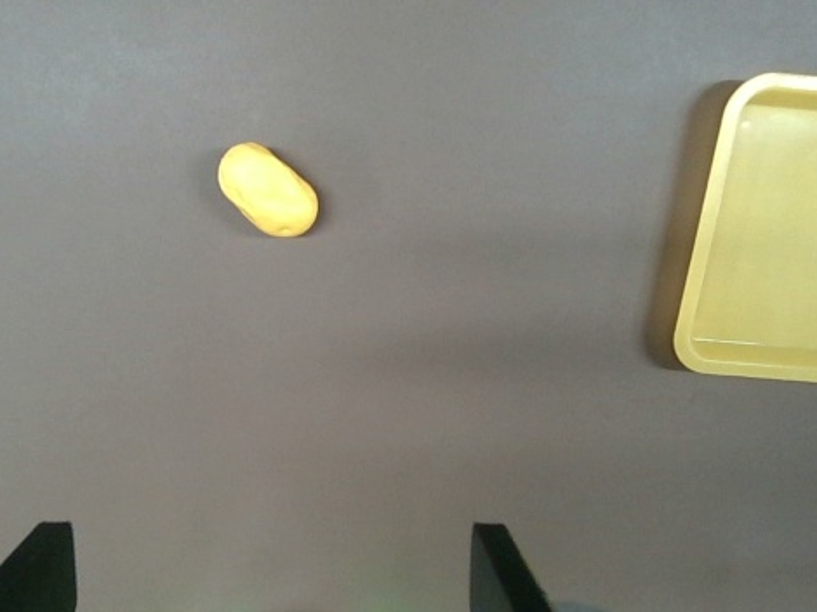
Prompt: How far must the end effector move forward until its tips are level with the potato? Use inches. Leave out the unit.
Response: 15.2

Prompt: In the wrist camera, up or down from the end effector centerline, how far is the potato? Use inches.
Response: up 4.9

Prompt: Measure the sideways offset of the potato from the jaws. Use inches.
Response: left 1.1

